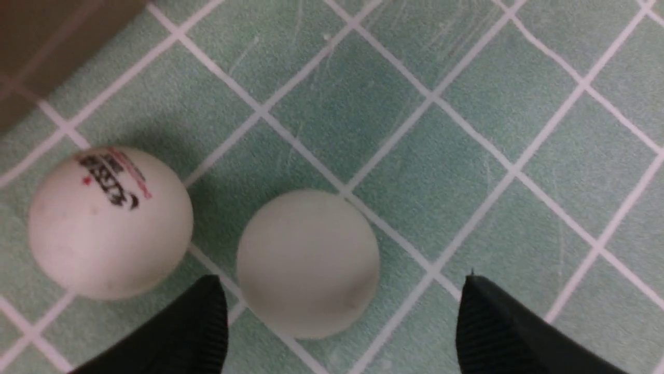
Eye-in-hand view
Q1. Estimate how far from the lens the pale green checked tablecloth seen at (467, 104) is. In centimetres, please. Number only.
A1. 17.5

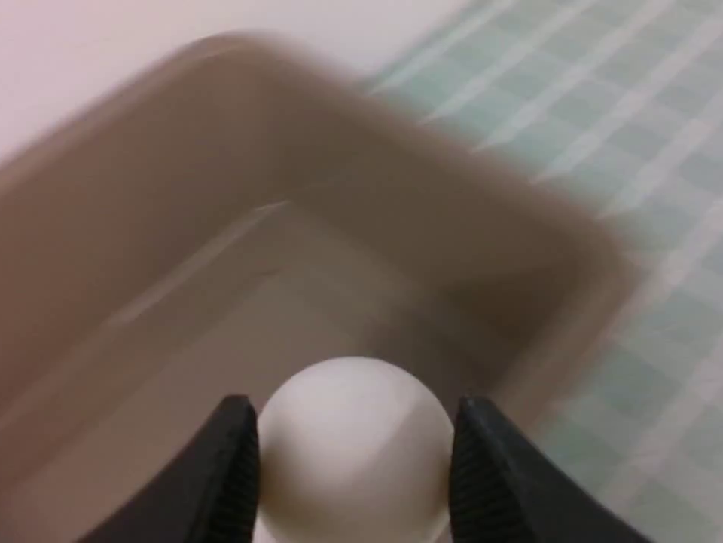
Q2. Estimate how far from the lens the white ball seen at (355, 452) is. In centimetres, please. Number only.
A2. 11.6

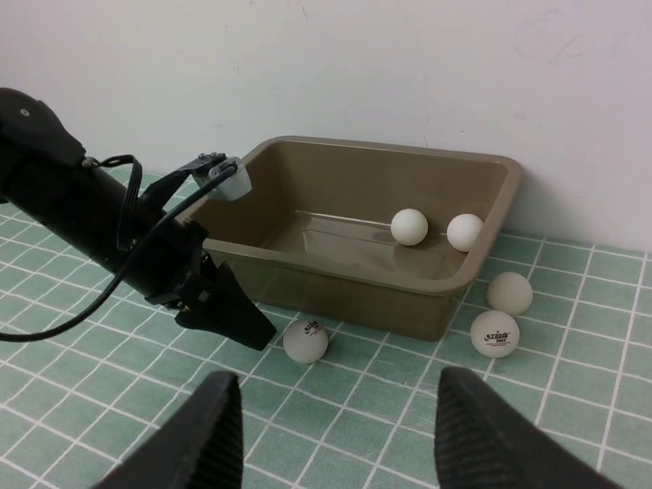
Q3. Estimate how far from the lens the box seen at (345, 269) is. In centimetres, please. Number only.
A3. 51.6

